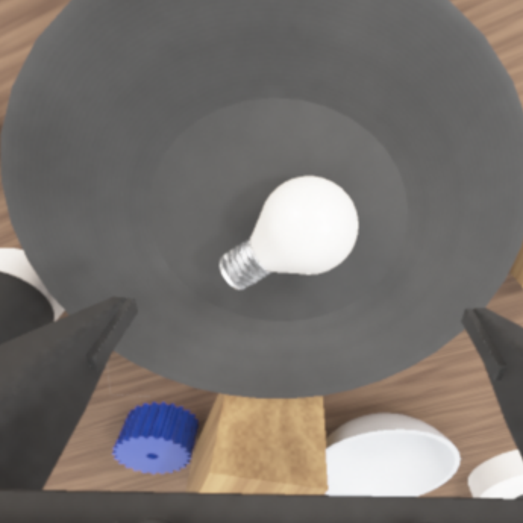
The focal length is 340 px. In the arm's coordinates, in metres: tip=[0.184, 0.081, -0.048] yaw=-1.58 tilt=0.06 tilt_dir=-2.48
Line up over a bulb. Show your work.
Bulb: pixel (296, 234)
Going straight down, the gripper lands at: (300, 259)
Error right in the picture ≈ -0.001 m
Error up in the picture ≈ 0.009 m
Picture right, in the arm's axes = (cos(yaw), sin(yaw)) = (cos(-1.58), sin(-1.58)) = (-0.009, -1.000)
Picture up, in the arm's axes = (-sin(yaw), cos(yaw)) = (1.000, -0.009)
Move = error right × picture right + error up × picture up = -0.001 × (-0.009, -1.000) + 0.009 × (1.000, -0.009) = (0.009, 0.001) m
New position = tip + move = (0.184, 0.081) + (0.009, 0.001) = (0.193, 0.082) m
Distance to move = √(0.009² + 0.001²) = 0.009 m
Lined up to begin with (within 0.02 m)? 0.009 < 0.02, so yes
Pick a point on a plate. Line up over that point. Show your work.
Plate: pixel (246, 109)
Going straight down, the gripper lands at: (300, 259)
Error right in the picture ≈ -0.020 m
Error up in the picture ≈ 0.041 m
Picture right, in the arm's axes = (cos(yaw), sin(yaw)) = (cos(-1.58), sin(-1.58)) = (-0.009, -1.000)
Picture up, in the arm's axes = (-sin(yaw), cos(yaw)) = (1.000, -0.009)
Move = error right × picture right + error up × picture up = -0.020 × (-0.009, -1.000) + 0.041 × (1.000, -0.009) = (0.041, 0.020) m
New position = tip + move = (0.184, 0.081) + (0.041, 0.020) = (0.225, 0.101) m
Distance to move = √(0.041² + 0.020²) = 0.046 m
Lined up to begin with (within 0.02 m)? 0.046 ≥ 0.02, so no
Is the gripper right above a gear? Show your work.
Gear: pixel (156, 438)
Going straight down, the gripper lands at: (300, 259)
Error right in the picture ≈ -0.085 m
Error up in the picture ≈ -0.153 m
Picture right, in the arm's axes = (cos(yaw), sin(yaw)) = (cos(-1.58), sin(-1.58)) = (-0.009, -1.000)
Picture up, in the arm's axes = (-sin(yaw), cos(yaw)) = (1.000, -0.009)
Move = error right × picture right + error up × picture up = -0.085 × (-0.009, -1.000) + (-0.153) × (1.000, -0.009) = (-0.152, 0.086) m
New position = tip + move = (0.184, 0.081) + (-0.152, 0.086) = (0.032, 0.167) m
Distance to move = √((-0.152)² + 0.086²) = 0.175 m
Lined up (within 0.02 m)? 0.175 ≥ 0.02, so no
